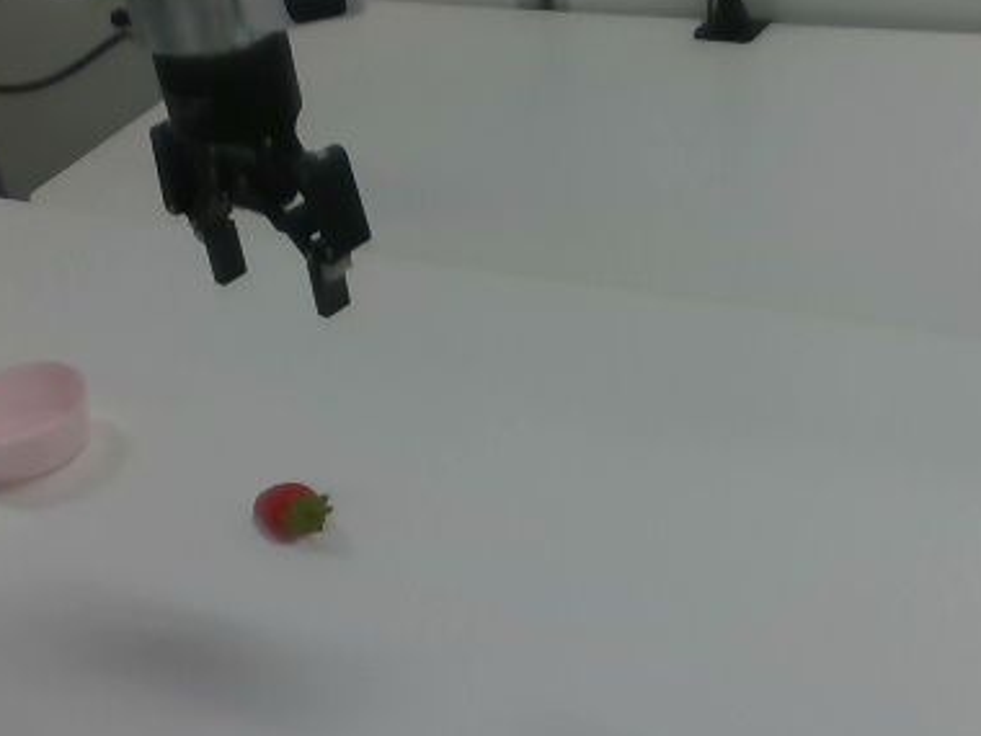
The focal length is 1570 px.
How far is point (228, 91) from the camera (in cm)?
84.9
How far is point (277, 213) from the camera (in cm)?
88.6
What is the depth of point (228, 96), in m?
0.85
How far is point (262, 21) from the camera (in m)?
0.83
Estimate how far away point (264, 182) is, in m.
0.89
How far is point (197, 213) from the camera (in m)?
0.95
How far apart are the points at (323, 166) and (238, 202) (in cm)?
7.9
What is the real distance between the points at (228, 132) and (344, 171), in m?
0.07
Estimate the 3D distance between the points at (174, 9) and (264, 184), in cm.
11.6
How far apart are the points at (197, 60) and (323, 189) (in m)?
0.10
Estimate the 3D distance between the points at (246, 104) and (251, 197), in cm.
6.1
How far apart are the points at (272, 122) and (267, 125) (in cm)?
0.4
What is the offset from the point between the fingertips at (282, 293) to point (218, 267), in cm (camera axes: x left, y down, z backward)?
4.2, -1.6, -1.3
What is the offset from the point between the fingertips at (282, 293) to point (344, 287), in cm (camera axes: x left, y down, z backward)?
-4.2, -0.2, 3.9
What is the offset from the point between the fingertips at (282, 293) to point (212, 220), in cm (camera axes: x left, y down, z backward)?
4.3, -4.4, -0.3
